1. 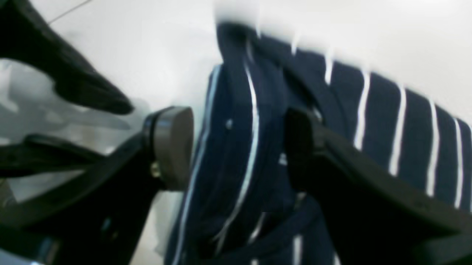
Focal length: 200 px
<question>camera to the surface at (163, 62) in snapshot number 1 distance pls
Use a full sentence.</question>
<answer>The distance from the camera to the surface at (163, 62) in snapshot number 1 comes out to 168 millimetres.</answer>
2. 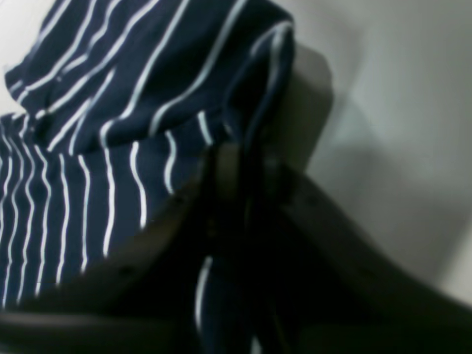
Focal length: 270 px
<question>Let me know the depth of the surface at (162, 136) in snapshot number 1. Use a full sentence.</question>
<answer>The surface at (162, 136) in snapshot number 1 sits 82 millimetres from the camera.</answer>
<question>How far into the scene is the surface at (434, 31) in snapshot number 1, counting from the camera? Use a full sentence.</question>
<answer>The distance between the lens and the surface at (434, 31) in snapshot number 1 is 194 millimetres.</answer>
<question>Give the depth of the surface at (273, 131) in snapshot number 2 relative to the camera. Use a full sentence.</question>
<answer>The surface at (273, 131) in snapshot number 2 appears at a camera distance of 103 millimetres.</answer>
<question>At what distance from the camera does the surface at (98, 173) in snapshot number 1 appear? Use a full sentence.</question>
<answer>The z-distance from the camera to the surface at (98, 173) in snapshot number 1 is 65 millimetres.</answer>
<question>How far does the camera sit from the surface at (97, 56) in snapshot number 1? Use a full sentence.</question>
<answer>In camera coordinates, the surface at (97, 56) in snapshot number 1 has a depth of 164 millimetres.</answer>
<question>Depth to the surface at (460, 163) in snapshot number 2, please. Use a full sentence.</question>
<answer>The z-distance from the camera to the surface at (460, 163) in snapshot number 2 is 78 millimetres.</answer>
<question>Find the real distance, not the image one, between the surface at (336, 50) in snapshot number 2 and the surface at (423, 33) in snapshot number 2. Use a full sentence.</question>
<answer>From the surface at (336, 50) in snapshot number 2 to the surface at (423, 33) in snapshot number 2 it is 28 millimetres.</answer>
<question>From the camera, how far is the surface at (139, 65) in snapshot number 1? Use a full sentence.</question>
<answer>The estimated depth of the surface at (139, 65) in snapshot number 1 from the camera is 167 millimetres.</answer>
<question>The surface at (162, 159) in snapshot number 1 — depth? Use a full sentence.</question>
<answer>From the look of it, the surface at (162, 159) in snapshot number 1 is 84 millimetres from the camera.</answer>
